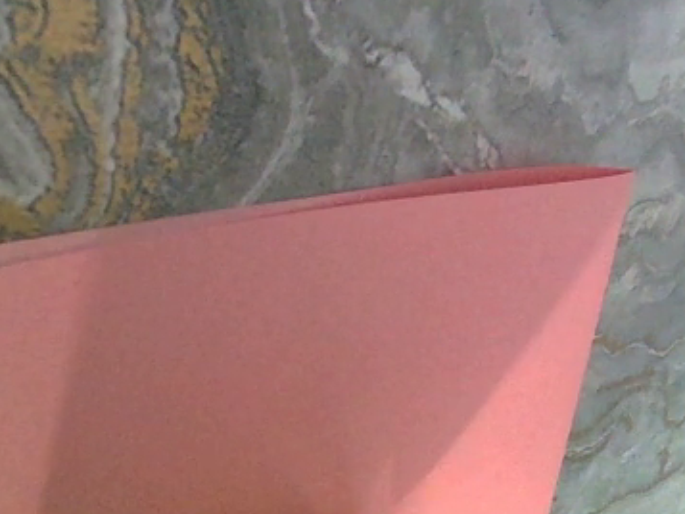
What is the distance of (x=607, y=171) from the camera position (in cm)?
11.1

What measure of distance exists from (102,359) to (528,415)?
0.242 feet

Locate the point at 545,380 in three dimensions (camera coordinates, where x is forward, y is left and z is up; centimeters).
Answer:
(11.5, -3.1, -1.9)

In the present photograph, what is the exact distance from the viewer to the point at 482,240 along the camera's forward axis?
0.092 metres

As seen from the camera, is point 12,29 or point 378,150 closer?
point 12,29

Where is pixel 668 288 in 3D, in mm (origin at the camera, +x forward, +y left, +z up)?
(140, -60, -6)

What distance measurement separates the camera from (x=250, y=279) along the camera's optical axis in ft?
0.229

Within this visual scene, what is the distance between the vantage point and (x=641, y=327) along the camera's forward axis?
0.136m

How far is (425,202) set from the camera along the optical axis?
8.3 centimetres

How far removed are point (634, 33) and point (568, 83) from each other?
0.050 feet

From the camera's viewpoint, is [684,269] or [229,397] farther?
[684,269]

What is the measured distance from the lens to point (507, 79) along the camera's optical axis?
8.9 centimetres

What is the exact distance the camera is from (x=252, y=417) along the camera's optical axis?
0.075 m

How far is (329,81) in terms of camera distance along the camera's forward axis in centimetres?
7.1

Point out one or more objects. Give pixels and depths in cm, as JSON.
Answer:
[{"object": "sheet", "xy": [183, 382], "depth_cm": 6.8}]

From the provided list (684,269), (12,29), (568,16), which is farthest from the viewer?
(684,269)

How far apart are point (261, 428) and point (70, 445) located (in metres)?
0.021

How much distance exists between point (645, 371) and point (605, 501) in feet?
0.095
